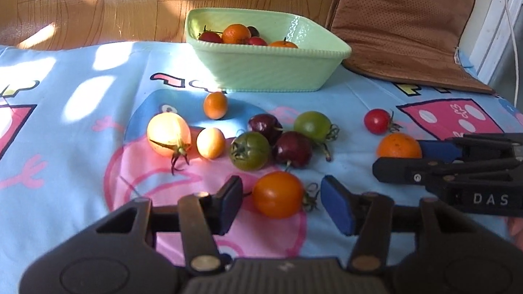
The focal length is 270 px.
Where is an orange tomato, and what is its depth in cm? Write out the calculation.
Position in the image: (277, 194)
Edges: (252, 200), (304, 189)
Size in pixels = √((304 - 252)² + (200 - 189)²) = 53 px
True size ≈ 3.1 cm
Distance = focal length × true size / size in pixels = 270 × 3.1 / 53 = 15.8 cm
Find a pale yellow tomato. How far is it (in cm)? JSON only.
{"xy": [169, 134], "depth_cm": 16.8}
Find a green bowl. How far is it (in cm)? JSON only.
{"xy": [279, 73], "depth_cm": 26.3}
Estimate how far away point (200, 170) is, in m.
0.18
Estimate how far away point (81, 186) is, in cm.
13.8
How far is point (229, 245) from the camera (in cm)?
13.7
